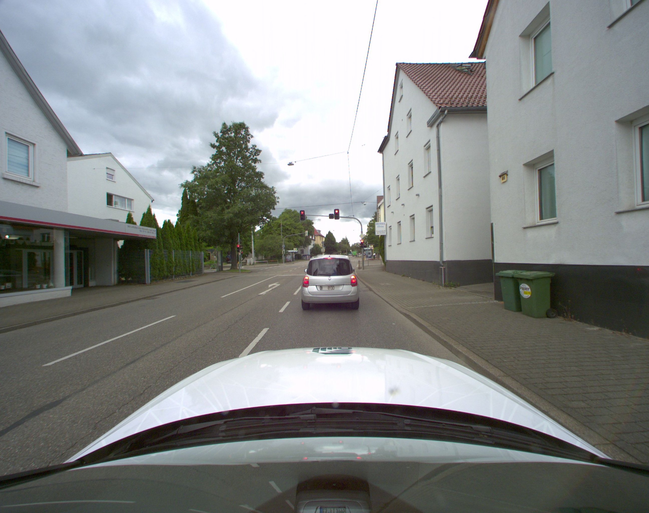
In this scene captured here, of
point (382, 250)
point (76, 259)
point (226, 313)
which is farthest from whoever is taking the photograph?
point (382, 250)

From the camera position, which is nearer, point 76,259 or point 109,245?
point 76,259

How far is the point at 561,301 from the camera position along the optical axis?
4.90 m

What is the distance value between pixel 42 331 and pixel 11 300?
4.79 meters

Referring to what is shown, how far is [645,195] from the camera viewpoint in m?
3.97

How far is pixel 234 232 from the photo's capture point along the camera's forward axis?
28077 millimetres

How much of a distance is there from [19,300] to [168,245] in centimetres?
862

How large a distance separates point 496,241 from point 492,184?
5.28 feet

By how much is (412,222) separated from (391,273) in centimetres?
462

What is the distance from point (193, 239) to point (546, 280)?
76.2ft

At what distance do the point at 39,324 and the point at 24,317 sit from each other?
856 millimetres

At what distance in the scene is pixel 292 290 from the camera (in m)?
10.9

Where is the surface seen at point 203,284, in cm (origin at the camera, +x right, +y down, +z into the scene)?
(-802, 188, 1556)

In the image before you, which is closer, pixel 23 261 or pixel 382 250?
pixel 23 261

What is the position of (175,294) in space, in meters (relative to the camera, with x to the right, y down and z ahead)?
(-7.44, 1.86, 11.73)

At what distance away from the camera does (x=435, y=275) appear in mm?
10846

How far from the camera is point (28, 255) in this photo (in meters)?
11.6

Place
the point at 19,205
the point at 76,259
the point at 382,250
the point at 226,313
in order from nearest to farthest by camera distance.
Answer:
the point at 226,313 < the point at 19,205 < the point at 76,259 < the point at 382,250

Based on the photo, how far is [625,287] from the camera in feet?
12.6

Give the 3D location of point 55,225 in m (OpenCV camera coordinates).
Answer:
(-10.61, -1.13, 9.42)

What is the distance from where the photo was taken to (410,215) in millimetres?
13741

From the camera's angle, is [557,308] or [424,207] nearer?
[557,308]

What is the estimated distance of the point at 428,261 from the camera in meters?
11.5
